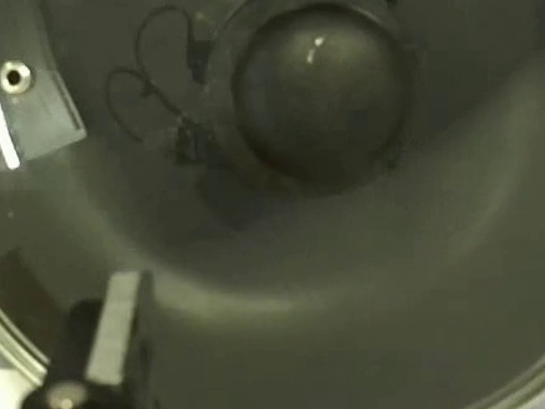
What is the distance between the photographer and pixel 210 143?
344 millimetres

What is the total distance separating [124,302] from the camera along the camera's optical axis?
0.469 feet

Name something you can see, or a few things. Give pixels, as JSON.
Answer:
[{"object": "lid", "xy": [303, 250]}]

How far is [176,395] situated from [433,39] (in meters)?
0.157

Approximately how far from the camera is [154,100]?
33.7cm

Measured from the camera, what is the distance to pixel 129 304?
14.2cm

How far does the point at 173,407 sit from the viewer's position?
30.5cm

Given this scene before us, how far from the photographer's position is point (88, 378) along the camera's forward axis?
0.121 m

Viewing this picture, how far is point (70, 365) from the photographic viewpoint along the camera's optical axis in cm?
12.6

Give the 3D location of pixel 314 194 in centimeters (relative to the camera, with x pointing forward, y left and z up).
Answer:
(34.8, -1.6, 0.4)

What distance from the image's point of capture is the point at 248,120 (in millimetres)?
345

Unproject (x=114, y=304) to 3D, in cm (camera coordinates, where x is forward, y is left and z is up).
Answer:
(14.3, 2.5, -1.6)
